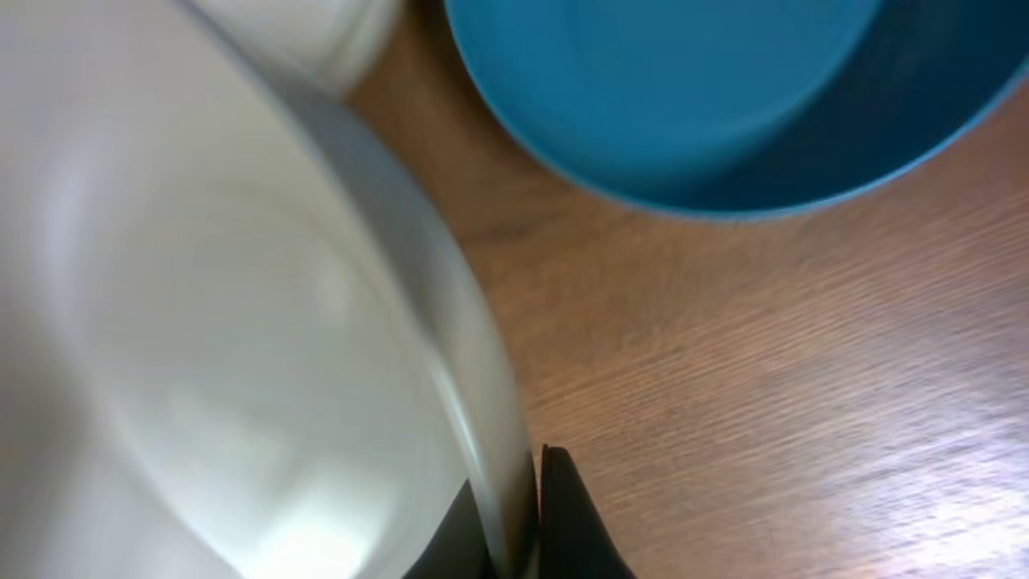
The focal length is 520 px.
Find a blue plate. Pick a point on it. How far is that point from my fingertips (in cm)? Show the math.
Where the fingertips would meet: at (508, 479), depth ≈ 9.5 cm
Blue plate: at (713, 106), depth ≈ 21.3 cm
Ahead = object depth - fingertip depth = 21.3 - 9.5 = 11.8 cm
Right of the fingertips ≈ 8.3 cm
Down from the fingertips ≈ -10.9 cm
Total distance = sqrt(ahead^2 + right^2 + down^2) = sqrt(11.8^2 + 8.3^2 + (-10.9)^2) = 18.1 cm
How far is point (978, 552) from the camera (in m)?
0.196
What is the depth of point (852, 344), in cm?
20.4
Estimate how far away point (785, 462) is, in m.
0.210
